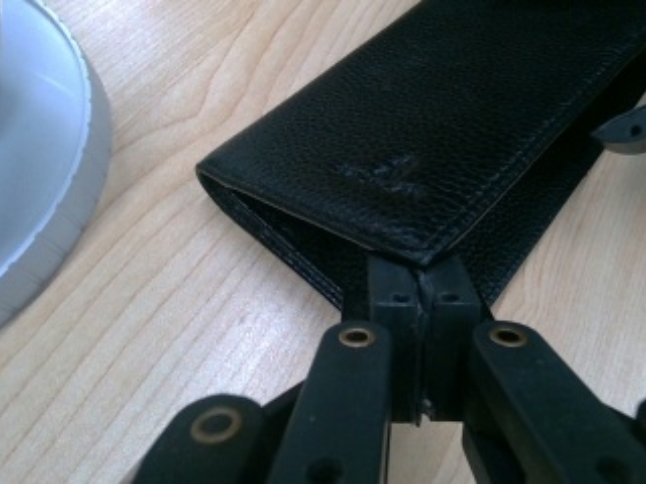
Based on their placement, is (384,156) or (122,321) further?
(122,321)

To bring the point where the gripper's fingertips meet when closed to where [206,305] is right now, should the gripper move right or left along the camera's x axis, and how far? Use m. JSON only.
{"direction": "left", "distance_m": 0.055}

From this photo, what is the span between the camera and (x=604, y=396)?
0.128 m

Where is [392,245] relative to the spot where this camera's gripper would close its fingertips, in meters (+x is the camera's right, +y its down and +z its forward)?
(-0.006, -0.007, -0.026)

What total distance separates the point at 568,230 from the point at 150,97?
0.163 m

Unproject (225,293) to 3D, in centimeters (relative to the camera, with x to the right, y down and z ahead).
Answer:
(-3.0, 1.6, 13.9)

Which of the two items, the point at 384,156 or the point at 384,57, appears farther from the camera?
the point at 384,57

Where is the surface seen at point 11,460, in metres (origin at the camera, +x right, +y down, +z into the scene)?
(-0.079, 0.056, 0.119)

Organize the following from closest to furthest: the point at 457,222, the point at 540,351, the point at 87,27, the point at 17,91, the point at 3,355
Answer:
the point at 540,351
the point at 457,222
the point at 3,355
the point at 17,91
the point at 87,27

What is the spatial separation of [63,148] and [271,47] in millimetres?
89

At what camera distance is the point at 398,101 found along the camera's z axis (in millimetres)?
120

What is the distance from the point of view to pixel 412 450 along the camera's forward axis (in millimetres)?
121

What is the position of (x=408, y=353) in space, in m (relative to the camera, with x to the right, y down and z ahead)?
(0.015, 0.020, 0.077)

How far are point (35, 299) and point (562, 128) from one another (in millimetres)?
152

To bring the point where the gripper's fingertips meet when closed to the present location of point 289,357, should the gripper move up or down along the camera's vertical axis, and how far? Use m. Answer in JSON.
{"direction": "down", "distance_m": 0.027}

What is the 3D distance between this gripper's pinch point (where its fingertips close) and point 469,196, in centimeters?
3.0

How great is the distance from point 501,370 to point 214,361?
3.60 inches

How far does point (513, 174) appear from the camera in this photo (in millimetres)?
91

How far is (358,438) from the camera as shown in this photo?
0.168 feet

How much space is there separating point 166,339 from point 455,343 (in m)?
0.091

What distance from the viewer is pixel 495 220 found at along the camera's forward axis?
140mm

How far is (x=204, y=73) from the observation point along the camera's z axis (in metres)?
0.177

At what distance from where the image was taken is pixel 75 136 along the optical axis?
0.475ft

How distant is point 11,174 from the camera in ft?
0.456

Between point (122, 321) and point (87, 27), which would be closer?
point (122, 321)

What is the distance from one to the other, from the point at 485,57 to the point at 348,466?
12.6 centimetres

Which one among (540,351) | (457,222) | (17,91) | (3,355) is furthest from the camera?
(17,91)
